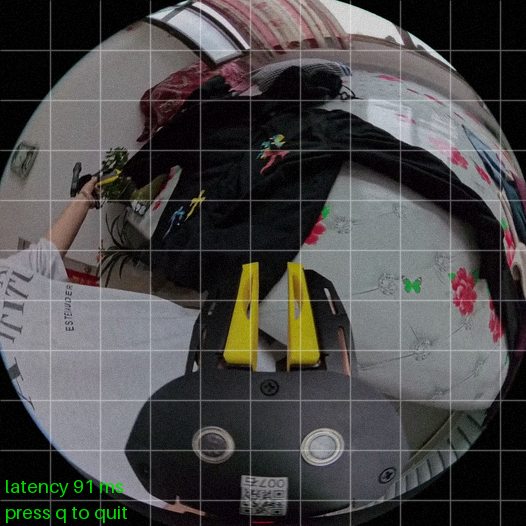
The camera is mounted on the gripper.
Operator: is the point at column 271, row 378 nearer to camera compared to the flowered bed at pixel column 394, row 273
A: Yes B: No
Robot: A
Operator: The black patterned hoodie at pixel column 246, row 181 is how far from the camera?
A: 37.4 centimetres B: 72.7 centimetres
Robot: A
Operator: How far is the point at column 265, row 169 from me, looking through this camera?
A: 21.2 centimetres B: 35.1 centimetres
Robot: B
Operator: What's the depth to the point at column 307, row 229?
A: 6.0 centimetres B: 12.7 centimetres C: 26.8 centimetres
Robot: C
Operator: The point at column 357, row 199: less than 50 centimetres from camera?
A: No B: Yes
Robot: B
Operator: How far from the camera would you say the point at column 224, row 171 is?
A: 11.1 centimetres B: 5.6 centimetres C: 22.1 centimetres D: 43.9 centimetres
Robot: D
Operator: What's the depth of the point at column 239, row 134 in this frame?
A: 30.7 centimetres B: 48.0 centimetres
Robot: B
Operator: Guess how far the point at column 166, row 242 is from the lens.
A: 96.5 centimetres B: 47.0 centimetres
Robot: B
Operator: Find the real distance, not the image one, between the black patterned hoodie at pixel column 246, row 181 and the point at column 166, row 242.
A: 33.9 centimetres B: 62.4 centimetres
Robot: A
